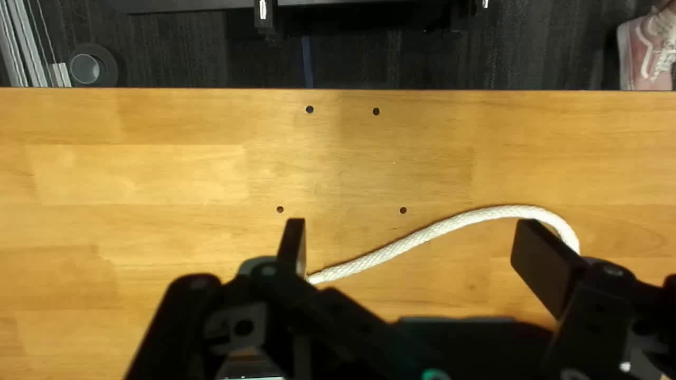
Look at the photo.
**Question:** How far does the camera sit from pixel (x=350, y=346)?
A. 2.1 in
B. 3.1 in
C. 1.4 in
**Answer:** B

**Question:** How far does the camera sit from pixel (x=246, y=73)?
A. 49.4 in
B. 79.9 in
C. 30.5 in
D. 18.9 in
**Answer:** A

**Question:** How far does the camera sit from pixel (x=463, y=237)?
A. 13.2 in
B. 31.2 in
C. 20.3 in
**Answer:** C

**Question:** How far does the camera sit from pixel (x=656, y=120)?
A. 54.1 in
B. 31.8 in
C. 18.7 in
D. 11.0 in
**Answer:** C

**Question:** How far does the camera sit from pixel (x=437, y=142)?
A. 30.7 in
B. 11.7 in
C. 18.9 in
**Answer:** C

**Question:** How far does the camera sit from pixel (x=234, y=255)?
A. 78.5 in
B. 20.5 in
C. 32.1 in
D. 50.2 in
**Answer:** B

